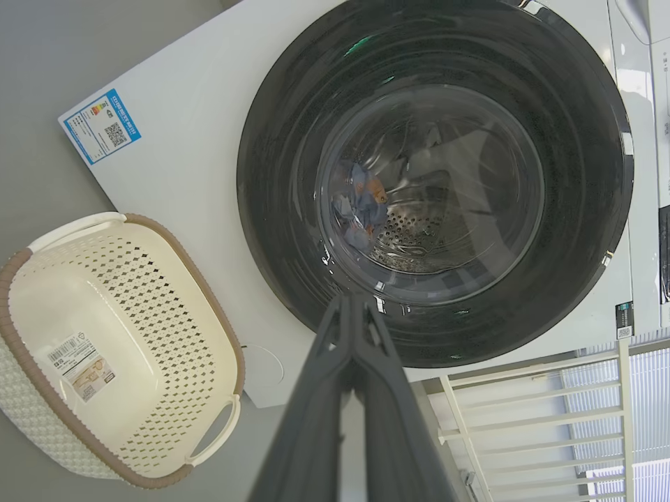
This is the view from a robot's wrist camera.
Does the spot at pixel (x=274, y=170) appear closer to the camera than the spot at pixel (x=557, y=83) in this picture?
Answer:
No
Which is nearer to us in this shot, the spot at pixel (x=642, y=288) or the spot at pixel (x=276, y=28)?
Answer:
The spot at pixel (x=276, y=28)
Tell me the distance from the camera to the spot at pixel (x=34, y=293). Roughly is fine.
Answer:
15 in
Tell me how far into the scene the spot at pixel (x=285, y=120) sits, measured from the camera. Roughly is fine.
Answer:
15 in
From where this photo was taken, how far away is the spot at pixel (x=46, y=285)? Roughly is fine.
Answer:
16 in
